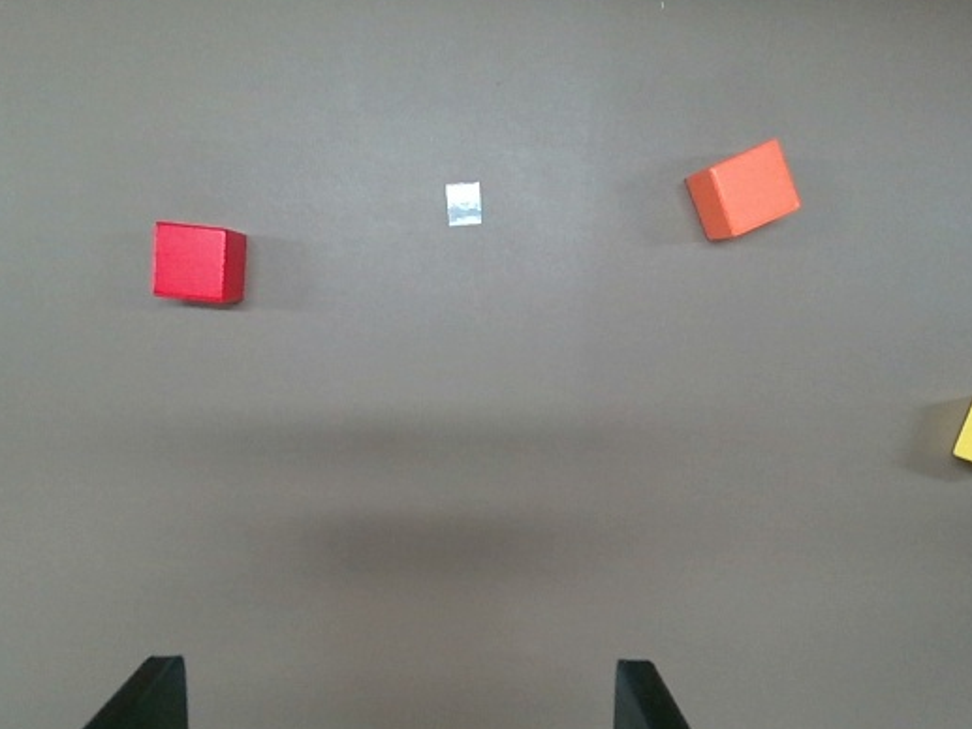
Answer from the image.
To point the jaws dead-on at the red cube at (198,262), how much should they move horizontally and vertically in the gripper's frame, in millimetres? Move 158 millimetres left and 126 millimetres up.
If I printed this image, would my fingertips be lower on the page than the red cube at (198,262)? Yes.
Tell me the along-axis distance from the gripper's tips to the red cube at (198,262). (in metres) 0.334 metres in the pointing direction.
